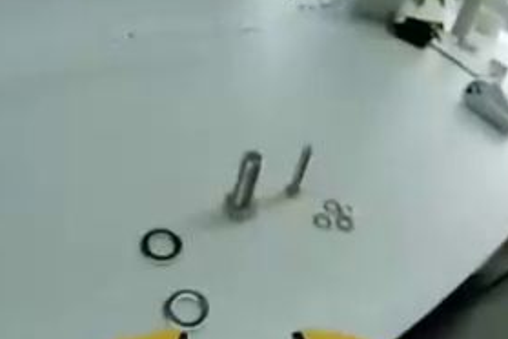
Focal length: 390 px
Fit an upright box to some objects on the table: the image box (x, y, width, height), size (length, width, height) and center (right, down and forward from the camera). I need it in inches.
small metal bolt: [224, 151, 38, 70], [1.1, 0.6, 2.6], [-0.4, 0.6, 13.6] in

